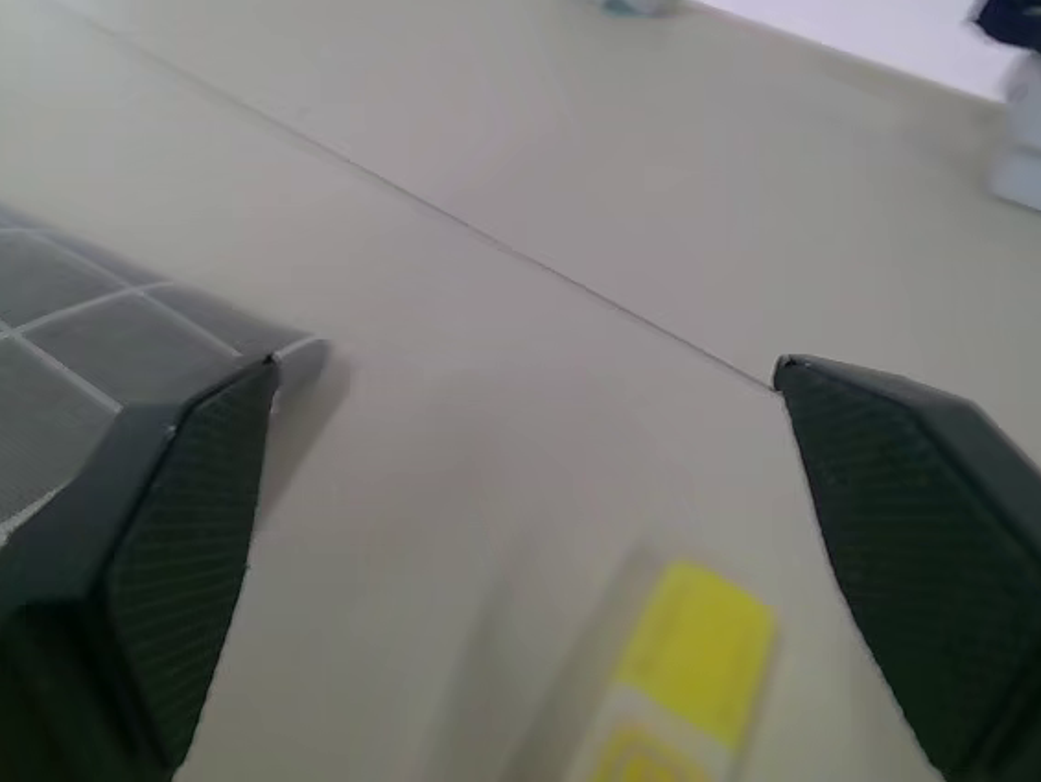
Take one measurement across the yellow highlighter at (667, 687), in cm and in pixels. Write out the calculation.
Actual size ≈ 3.0 cm
Opposite edges: (615, 665), (752, 723)
Size in pixels = √((752 - 615)² + (723 - 665)²) = 149 px
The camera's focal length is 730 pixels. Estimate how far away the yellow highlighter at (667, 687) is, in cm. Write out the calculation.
Distance = focal length · actual size / size in pixels = 730 · 3.0 / 149 = 14.7 cm
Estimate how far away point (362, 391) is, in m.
0.22
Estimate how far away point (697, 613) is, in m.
0.17
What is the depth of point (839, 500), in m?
0.09
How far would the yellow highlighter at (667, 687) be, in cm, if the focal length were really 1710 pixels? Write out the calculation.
Distance = focal length · actual size / size in pixels = 1710 · 3.0 / 149 = 34.4 cm
